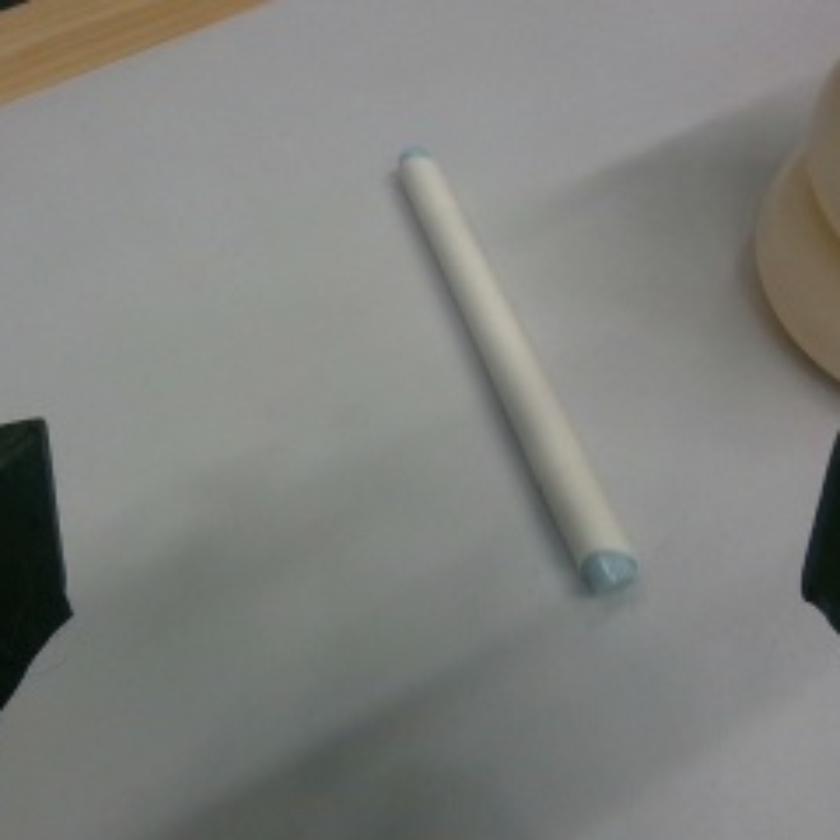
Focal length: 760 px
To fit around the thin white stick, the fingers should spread 14 millimeters.
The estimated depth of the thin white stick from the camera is 192 millimeters.
